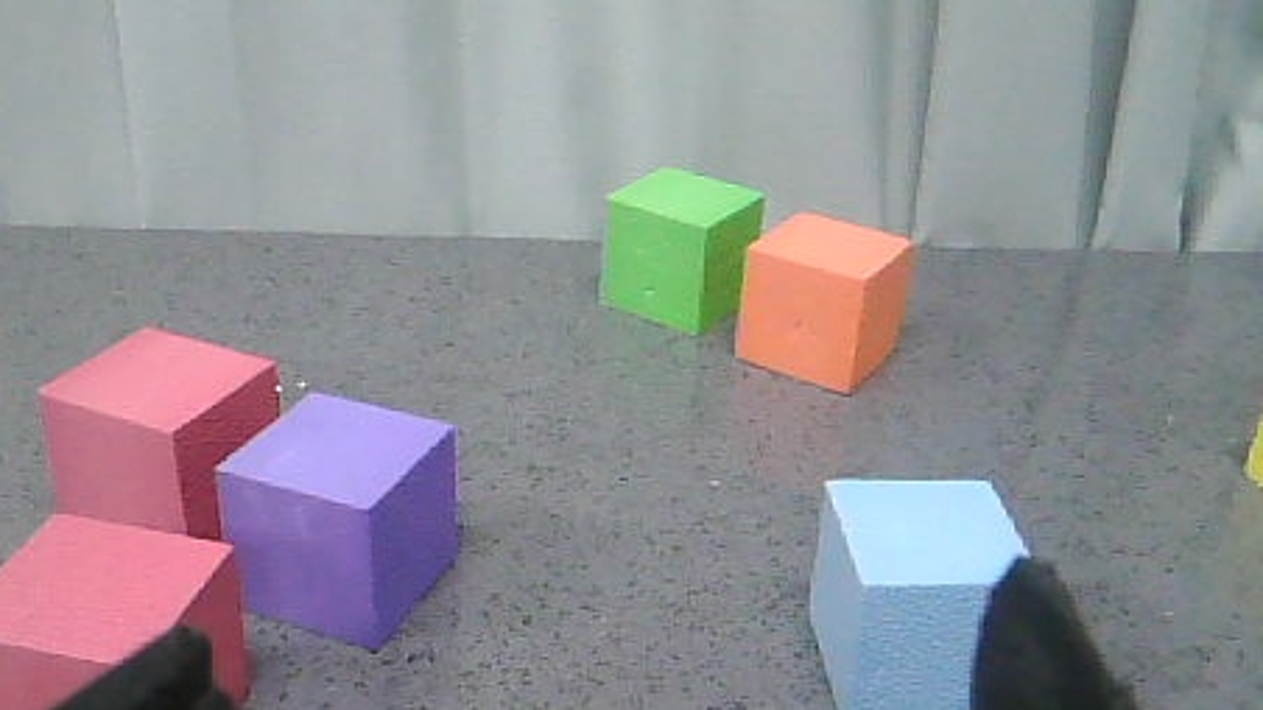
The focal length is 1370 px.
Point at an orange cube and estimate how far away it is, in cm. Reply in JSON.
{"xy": [825, 283], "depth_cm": 62.9}
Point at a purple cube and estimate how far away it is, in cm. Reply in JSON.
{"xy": [342, 493], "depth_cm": 45.6}
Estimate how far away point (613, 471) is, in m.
0.586
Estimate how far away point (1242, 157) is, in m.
0.801
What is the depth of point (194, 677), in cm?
9.8
